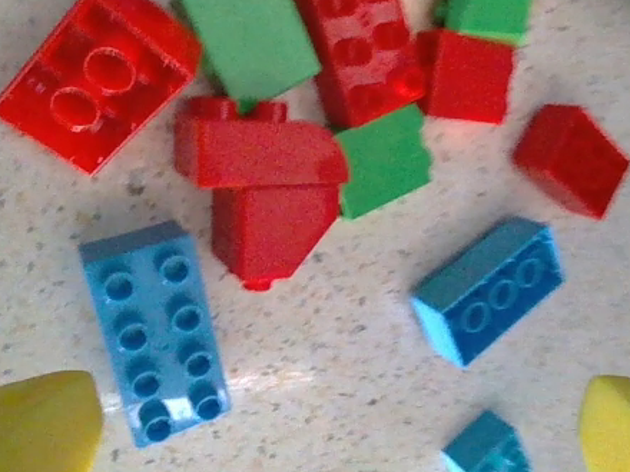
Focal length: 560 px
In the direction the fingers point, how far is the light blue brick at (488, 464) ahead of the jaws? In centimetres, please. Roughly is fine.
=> I'd say 11 centimetres.
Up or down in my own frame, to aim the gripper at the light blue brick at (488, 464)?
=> The gripper should go down.
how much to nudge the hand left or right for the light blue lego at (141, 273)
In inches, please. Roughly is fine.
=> Best guess: 2 inches to the left.
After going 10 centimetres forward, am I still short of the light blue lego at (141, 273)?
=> no
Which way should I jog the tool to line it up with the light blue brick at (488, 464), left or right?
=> Looks like right.
